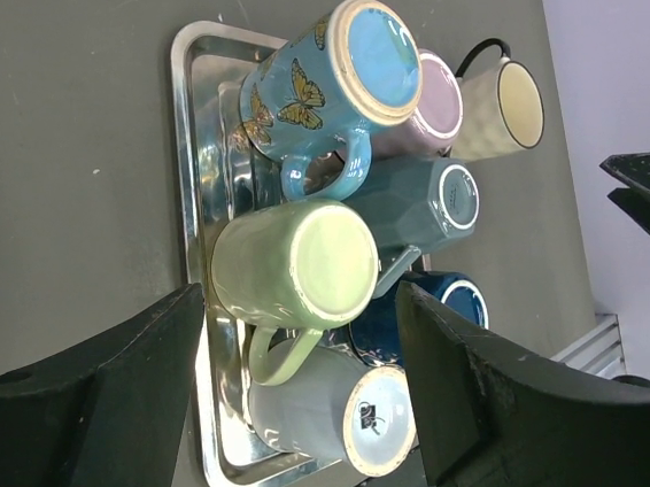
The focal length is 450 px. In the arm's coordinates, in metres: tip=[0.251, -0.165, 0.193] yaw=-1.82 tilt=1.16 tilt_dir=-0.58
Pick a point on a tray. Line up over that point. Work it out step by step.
Tray: pixel (229, 182)
Going straight down, the gripper lands at: (138, 306)
Offset right in the picture ~ 0.060 m
Offset up in the picture ~ 0.094 m
Picture right, in the arm's axes = (cos(yaw), sin(yaw)) = (cos(-1.82), sin(-1.82)) = (-0.247, -0.969)
Picture up, in the arm's axes = (-sin(yaw), cos(yaw)) = (0.969, -0.247)
Move = offset right * picture right + offset up * picture up = 0.060 * (-0.247, -0.969) + 0.094 * (0.969, -0.247) = (0.076, -0.081) m
Target = tip + move = (0.251, -0.165) + (0.076, -0.081) = (0.327, -0.246) m
Distance to move = sqrt(0.076**2 + (-0.081)**2) = 0.111 m
Already lined up (within 0.02 m)? 0.111 >= 0.02, so no
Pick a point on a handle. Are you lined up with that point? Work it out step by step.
Handle: pixel (268, 375)
Going straight down, the gripper lands at: (138, 306)
Offset right in the picture ~ 0.079 m
Offset up in the picture ~ -0.045 m
Picture right, in the arm's axes = (cos(yaw), sin(yaw)) = (cos(-1.82), sin(-1.82)) = (-0.247, -0.969)
Picture up, in the arm's axes = (-sin(yaw), cos(yaw)) = (0.969, -0.247)
Move = offset right * picture right + offset up * picture up = 0.079 * (-0.247, -0.969) + (-0.045) * (0.969, -0.247) = (-0.063, -0.065) m
Target = tip + move = (0.251, -0.165) + (-0.063, -0.065) = (0.188, -0.230) m
Distance to move = sqrt((-0.063)**2 + (-0.065)**2) = 0.091 m
Lined up (within 0.02 m)? 0.091 >= 0.02, so no
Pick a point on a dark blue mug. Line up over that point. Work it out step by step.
Dark blue mug: pixel (374, 333)
Going straight down, the gripper lands at: (138, 306)
Offset right in the picture ~ 0.190 m
Offset up in the picture ~ -0.020 m
Picture right, in the arm's axes = (cos(yaw), sin(yaw)) = (cos(-1.82), sin(-1.82)) = (-0.247, -0.969)
Picture up, in the arm's axes = (-sin(yaw), cos(yaw)) = (0.969, -0.247)
Move = offset right * picture right + offset up * picture up = 0.190 * (-0.247, -0.969) + (-0.020) * (0.969, -0.247) = (-0.066, -0.179) m
Target = tip + move = (0.251, -0.165) + (-0.066, -0.179) = (0.185, -0.344) m
Distance to move = sqrt((-0.066)**2 + (-0.179)**2) = 0.191 m
Already lined up (within 0.02 m)? 0.191 >= 0.02, so no
